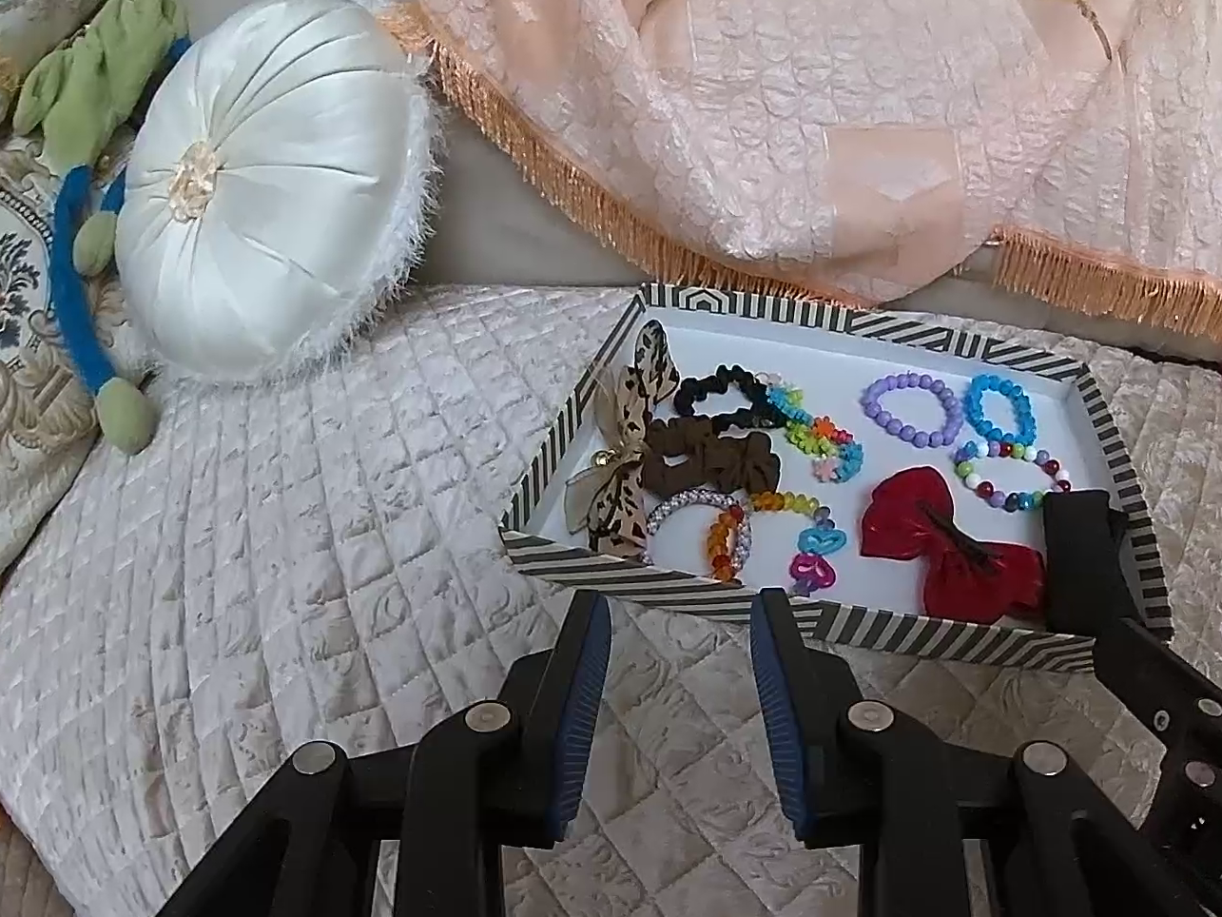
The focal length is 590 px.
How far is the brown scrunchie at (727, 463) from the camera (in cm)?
31.8
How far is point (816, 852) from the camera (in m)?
0.18
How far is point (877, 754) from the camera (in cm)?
6.9
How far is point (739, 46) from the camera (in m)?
0.37
